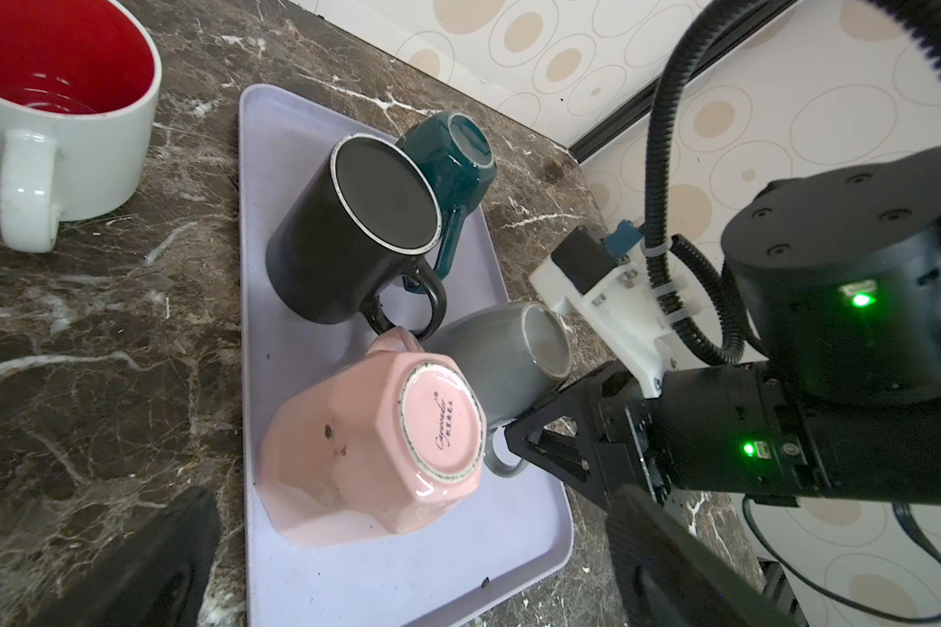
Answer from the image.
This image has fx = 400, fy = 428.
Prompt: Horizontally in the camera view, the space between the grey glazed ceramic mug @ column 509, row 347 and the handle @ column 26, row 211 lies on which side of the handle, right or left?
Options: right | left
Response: right

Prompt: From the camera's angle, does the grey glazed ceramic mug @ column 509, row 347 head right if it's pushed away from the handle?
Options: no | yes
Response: yes

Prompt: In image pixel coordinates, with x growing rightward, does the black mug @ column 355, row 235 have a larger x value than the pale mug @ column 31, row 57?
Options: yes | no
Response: yes

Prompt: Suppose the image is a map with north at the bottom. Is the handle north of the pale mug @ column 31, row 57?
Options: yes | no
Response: yes

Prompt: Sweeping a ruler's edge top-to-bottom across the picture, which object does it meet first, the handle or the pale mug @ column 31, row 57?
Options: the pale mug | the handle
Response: the pale mug

